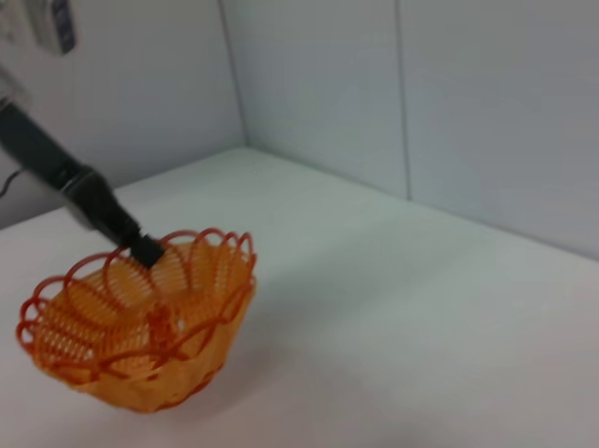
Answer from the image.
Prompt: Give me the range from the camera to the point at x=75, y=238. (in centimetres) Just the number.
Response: 70.9

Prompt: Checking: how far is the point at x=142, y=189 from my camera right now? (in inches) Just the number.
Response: 32.9

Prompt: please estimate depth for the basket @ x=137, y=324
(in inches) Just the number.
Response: 16.8

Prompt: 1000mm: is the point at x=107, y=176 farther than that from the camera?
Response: no

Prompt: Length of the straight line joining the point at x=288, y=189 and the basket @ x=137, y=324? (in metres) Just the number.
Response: 0.342

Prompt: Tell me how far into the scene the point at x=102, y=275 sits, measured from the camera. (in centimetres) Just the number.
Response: 42.8

